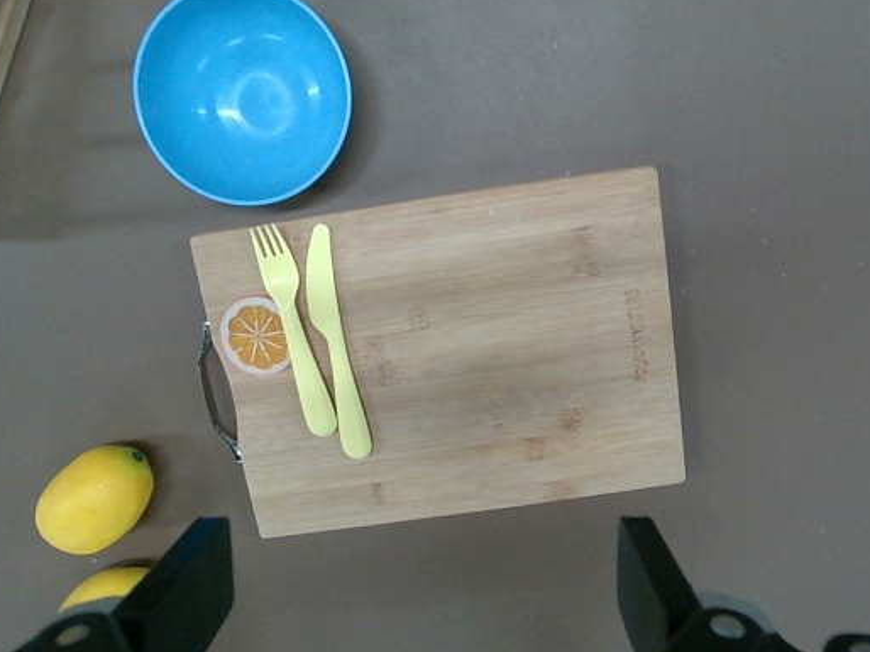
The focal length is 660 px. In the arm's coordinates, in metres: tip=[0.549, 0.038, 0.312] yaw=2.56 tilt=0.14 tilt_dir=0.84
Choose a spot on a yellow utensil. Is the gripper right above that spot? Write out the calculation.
Yellow utensil: at (280, 271)
Spot straight below the gripper: (461, 275)
Gap right in the picture ≈ -0.127 m
Gap up in the picture ≈ 0.005 m
Picture right, in the arm's axes = (cos(yaw), sin(yaw)) = (cos(2.56), sin(2.56)) = (-0.836, 0.549)
Picture up, in the arm's axes = (-sin(yaw), cos(yaw)) = (-0.549, -0.836)
Move = gap right × picture right + gap up × picture up = -0.127 × (-0.836, 0.549) + 0.005 × (-0.549, -0.836) = (0.103, -0.074) m
Goal = tip + move = (0.549, 0.038) + (0.103, -0.074) = (0.652, -0.036) m
Distance to move = √(0.103² + (-0.074)²) = 0.127 m
Lined up (within 0.02 m)? 0.127 ≥ 0.02, so no
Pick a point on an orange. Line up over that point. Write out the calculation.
Orange: at (253, 336)
Spot straight below the gripper: (461, 275)
Gap right in the picture ≈ -0.151 m
Gap up in the picture ≈ -0.040 m
Picture right, in the arm's axes = (cos(yaw), sin(yaw)) = (cos(2.56), sin(2.56)) = (-0.836, 0.549)
Picture up, in the arm's axes = (-sin(yaw), cos(yaw)) = (-0.549, -0.836)
Move = gap right × picture right + gap up × picture up = -0.151 × (-0.836, 0.549) + (-0.040) × (-0.549, -0.836) = (0.148, -0.049) m
Goal = tip + move = (0.549, 0.038) + (0.148, -0.049) = (0.697, -0.011) m
Distance to move = √(0.148² + (-0.049)²) = 0.156 m
Lined up to begin with (within 0.02 m)? 0.156 ≥ 0.02, so no
